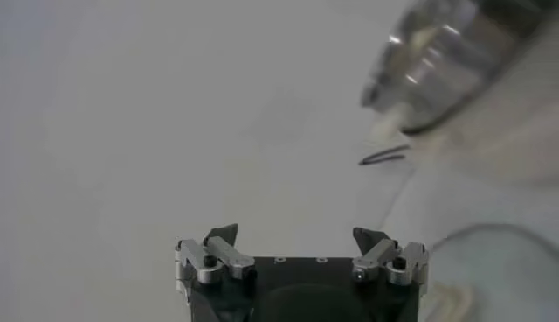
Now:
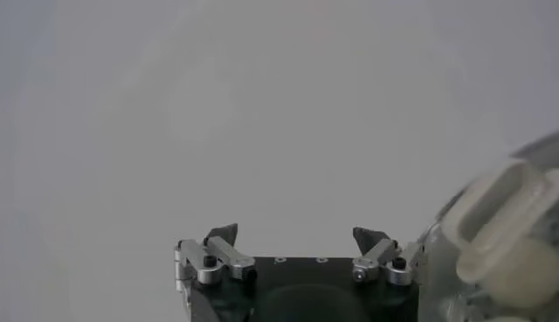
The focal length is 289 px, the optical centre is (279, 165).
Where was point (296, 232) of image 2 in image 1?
[287, 110]
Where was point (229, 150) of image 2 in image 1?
[217, 60]
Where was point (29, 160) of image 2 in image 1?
[64, 108]
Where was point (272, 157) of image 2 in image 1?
[252, 57]
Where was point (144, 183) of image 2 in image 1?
[158, 102]
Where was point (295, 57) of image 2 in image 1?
out of view
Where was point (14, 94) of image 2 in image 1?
[34, 60]
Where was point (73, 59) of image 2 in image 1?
[71, 20]
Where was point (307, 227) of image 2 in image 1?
[294, 105]
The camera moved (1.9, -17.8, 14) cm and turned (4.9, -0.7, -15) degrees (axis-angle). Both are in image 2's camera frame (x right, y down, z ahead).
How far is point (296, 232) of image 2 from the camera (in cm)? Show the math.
Match in image 1: (287, 110)
Lens distortion: small
Corrected for the turn = (287, 110) rotated by (-4.9, 0.7, 15) degrees = (301, 139)
Shift in y = 139 - 232 = -93 px
Pixels from centre = 139 - 165 = -26 px
Depth = (focal length * move down - pixels from centre * move ahead) / shift = (289 * (-17.8) - (-26) * 14) / (-93) = (-5144.2 - (-364)) / (-93) = -4780.2 / (-93) = 51.4 cm
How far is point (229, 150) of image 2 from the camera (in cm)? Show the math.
Match in image 1: (217, 60)
Lens distortion: small
Corrected for the turn = (217, 60) rotated by (-4.9, 0.7, 15) degrees = (248, 76)
Shift in y = 76 - 150 = -74 px
Pixels from centre = 76 - 165 = -89 px
Depth = (focal length * move down - pixels from centre * move ahead) / shift = (289 * (-17.8) - (-89) * 14) / (-74) = (-5144.2 - (-1246)) / (-74) = -3898.2 / (-74) = 52.7 cm
